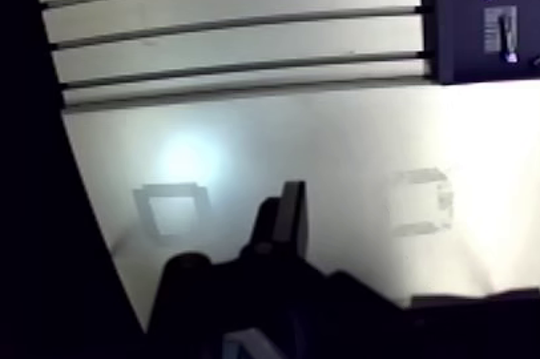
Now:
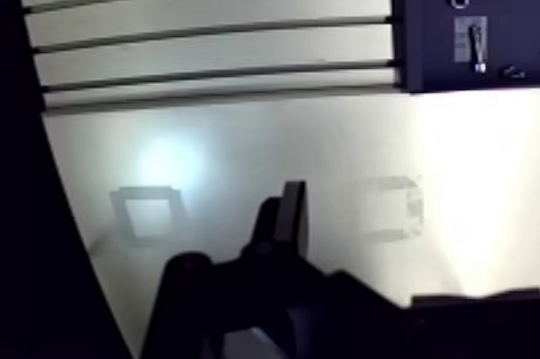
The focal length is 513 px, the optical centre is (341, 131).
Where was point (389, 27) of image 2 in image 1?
[419, 17]
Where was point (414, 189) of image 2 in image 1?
[444, 182]
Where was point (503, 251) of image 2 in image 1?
[531, 243]
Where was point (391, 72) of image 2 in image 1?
[421, 63]
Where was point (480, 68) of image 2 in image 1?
[511, 58]
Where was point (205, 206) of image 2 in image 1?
[230, 203]
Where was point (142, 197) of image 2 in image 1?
[167, 194]
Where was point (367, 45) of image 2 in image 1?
[397, 37]
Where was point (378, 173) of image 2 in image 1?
[408, 166]
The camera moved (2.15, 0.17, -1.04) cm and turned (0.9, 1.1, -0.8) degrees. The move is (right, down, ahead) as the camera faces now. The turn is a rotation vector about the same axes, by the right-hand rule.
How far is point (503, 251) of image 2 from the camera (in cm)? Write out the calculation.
Same point in image 1: (531, 243)
Lens distortion: too large to triangulate
Estimated depth: about 67.1 cm
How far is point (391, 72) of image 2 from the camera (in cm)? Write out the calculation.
Same point in image 1: (421, 63)
Lens distortion: small
Without the rotation = (421, 63) rotated by (-0.9, -1.1, 0.8) degrees = (412, 72)
Shift in x = 412 - 391 = 21 px
Pixels from centre = 412 - 341 = 71 px
Depth = (focal length * move right - pixels from centre * move ahead) / shift = (513 * 2.15 - 71 * (-1.04)) / 21 = (1102.95 - (-73.84)) / 21 = 1176.79 / 21 = 56.0 cm
